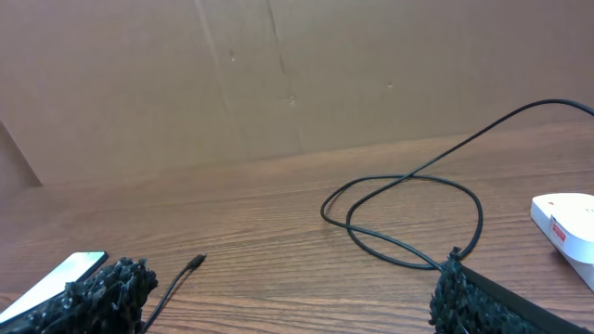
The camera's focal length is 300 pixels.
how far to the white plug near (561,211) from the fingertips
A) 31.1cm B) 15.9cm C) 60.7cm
A
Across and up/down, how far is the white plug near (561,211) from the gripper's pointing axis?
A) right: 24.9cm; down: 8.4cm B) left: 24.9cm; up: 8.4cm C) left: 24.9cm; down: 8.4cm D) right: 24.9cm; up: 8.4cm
A
